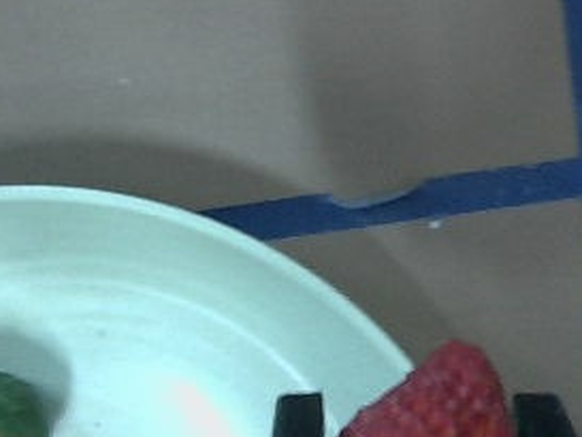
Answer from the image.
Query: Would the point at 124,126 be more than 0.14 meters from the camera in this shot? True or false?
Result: true
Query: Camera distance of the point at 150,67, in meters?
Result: 0.228 meters
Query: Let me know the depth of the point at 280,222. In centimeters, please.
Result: 23.5 centimeters
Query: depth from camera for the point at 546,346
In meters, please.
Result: 0.238 meters
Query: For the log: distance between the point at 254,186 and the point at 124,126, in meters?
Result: 0.033 meters
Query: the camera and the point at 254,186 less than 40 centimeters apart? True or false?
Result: true
